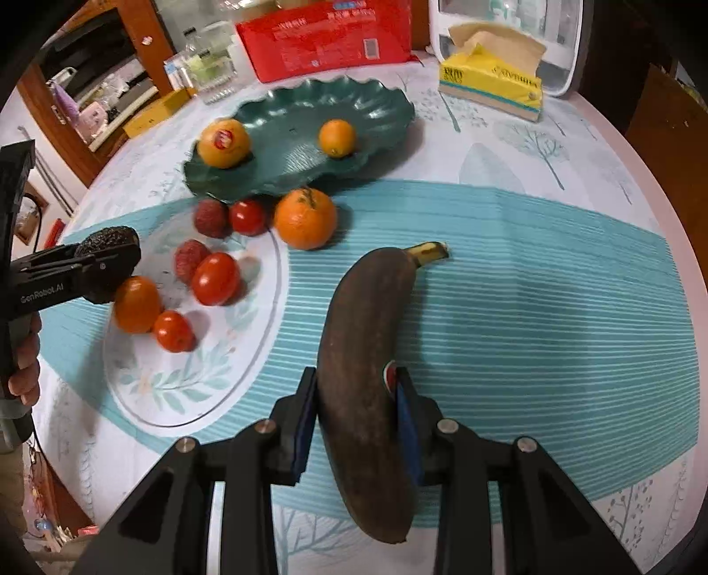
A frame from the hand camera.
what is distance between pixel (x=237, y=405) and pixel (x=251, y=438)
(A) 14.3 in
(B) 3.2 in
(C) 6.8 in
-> B
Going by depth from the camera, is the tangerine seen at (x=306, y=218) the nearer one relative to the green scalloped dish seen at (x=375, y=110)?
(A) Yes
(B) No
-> A
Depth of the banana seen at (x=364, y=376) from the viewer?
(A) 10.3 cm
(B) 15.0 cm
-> A
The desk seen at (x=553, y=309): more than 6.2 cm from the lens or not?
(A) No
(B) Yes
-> B
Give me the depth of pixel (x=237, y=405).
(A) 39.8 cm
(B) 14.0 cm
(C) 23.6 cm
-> B
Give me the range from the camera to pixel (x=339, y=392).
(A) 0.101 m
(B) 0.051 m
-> A
